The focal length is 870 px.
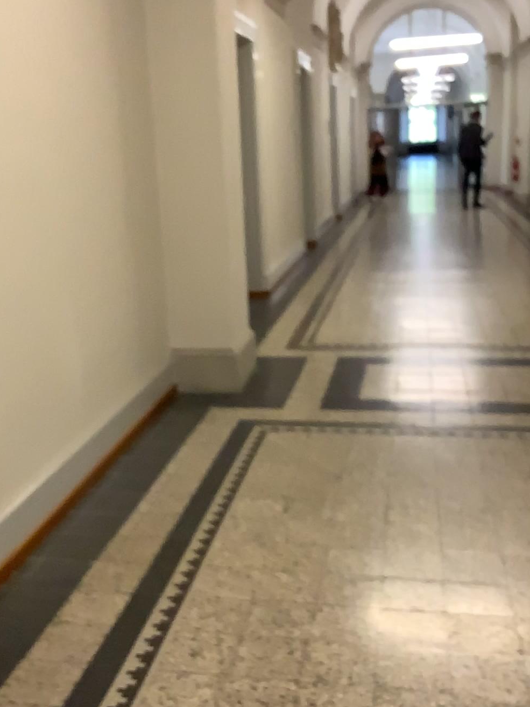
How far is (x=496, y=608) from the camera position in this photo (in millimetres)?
2709

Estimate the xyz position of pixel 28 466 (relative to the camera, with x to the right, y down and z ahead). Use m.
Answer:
(-0.90, 0.43, 3.32)

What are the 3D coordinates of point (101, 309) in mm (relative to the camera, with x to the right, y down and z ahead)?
(-773, -209, 4088)

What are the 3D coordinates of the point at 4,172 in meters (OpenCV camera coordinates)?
(-0.94, -0.66, 3.10)

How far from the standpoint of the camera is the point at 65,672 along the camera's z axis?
245cm

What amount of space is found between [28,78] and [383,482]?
2177 mm

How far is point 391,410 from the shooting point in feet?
15.2

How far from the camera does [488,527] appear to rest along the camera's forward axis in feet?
10.7

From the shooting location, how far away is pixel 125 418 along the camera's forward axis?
4324mm

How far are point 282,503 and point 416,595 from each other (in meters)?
0.87

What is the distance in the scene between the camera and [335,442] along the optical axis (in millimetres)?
4220

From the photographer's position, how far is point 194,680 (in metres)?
2.40

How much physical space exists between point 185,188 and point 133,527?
224 centimetres

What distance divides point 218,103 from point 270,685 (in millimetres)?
3398

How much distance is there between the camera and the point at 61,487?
353cm

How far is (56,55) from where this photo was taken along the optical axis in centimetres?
358
